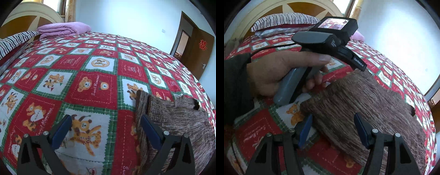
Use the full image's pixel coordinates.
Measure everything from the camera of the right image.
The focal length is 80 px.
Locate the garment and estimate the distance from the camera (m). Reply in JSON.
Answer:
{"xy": [358, 97], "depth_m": 0.176}

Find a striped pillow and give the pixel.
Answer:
[283, 20]

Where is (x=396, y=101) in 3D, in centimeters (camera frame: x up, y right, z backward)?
(-3.0, 21.6, -22.2)

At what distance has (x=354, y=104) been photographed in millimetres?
160

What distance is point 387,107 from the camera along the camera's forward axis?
0.190 metres

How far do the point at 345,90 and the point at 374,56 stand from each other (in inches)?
23.28

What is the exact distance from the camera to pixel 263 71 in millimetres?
81

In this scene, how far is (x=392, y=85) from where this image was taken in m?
0.314

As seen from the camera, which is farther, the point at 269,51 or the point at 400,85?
the point at 400,85

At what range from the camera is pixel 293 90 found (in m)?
0.117

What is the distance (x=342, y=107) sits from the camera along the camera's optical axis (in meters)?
0.146

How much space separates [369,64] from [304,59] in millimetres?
345

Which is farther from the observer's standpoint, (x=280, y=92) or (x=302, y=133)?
(x=280, y=92)

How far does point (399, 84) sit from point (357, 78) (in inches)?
14.60

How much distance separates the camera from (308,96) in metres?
0.144

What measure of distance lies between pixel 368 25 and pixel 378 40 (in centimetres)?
42.9

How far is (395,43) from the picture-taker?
47.65 inches

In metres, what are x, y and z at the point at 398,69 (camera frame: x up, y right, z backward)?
(0.278, 0.778, -0.726)

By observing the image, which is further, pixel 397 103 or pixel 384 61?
pixel 384 61
